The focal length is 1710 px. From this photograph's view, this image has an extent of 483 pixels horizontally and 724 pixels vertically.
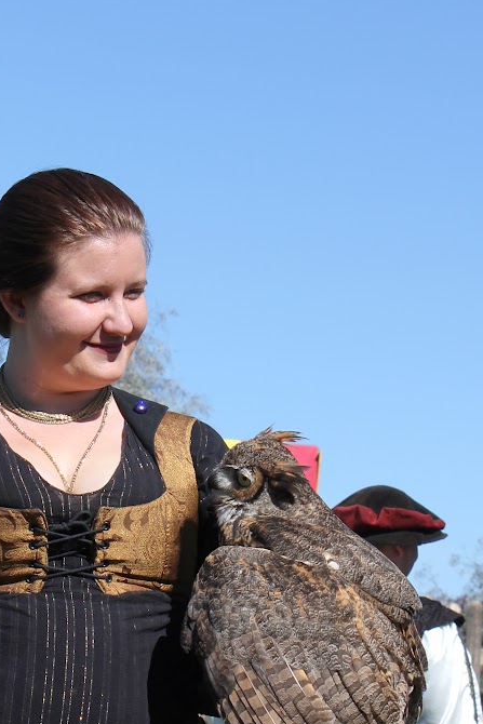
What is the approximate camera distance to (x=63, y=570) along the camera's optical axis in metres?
2.85

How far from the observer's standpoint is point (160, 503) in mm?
2974

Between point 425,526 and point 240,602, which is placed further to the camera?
point 425,526

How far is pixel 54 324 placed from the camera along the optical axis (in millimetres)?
2925

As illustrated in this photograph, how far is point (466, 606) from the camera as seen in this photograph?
12.7 m

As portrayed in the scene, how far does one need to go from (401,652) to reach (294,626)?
25 cm

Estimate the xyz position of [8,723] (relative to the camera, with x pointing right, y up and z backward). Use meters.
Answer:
(-0.38, -0.59, -2.75)

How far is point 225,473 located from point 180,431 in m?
0.18

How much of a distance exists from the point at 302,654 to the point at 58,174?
95 cm

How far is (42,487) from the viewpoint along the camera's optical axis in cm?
290

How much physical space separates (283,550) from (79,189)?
0.72 m

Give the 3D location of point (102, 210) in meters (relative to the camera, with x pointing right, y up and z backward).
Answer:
(-0.24, 0.26, -2.98)

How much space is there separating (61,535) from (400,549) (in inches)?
95.3

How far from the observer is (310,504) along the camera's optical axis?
3.02 meters

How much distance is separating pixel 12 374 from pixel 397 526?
89.5 inches

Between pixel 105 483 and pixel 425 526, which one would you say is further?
pixel 425 526

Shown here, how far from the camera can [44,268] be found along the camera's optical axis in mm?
2938

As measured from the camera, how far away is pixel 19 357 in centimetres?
304

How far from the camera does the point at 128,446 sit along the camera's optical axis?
3.06 m

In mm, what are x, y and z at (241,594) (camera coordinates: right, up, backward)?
(0, -377, -2755)
